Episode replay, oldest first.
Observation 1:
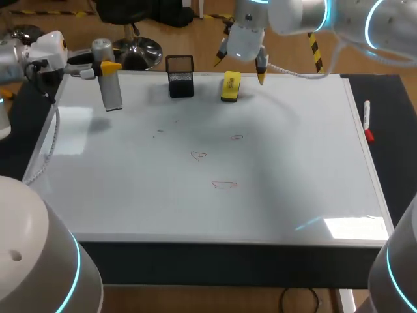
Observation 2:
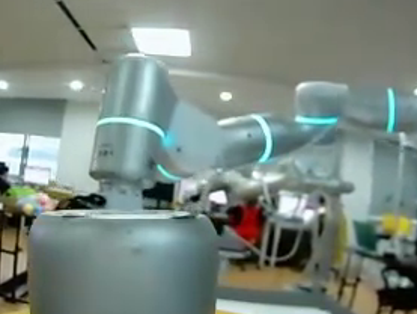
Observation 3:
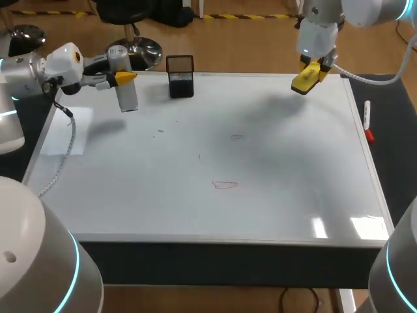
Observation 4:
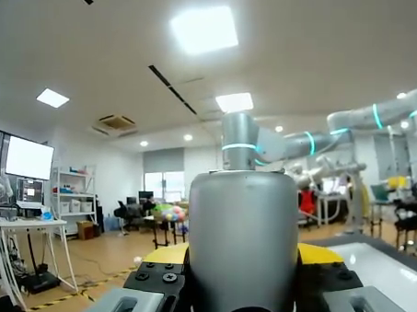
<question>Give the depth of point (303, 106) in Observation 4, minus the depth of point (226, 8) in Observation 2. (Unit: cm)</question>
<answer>77 cm</answer>
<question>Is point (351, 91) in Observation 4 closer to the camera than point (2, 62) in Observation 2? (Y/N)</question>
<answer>Y</answer>
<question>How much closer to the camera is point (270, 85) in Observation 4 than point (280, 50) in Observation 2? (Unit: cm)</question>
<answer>53 cm</answer>
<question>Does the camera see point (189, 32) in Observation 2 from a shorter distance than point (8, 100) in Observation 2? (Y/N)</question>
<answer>Y</answer>
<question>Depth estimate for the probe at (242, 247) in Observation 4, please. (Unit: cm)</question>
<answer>Roughly 7 cm</answer>
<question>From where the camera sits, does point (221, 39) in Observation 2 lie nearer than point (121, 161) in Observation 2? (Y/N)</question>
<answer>N</answer>
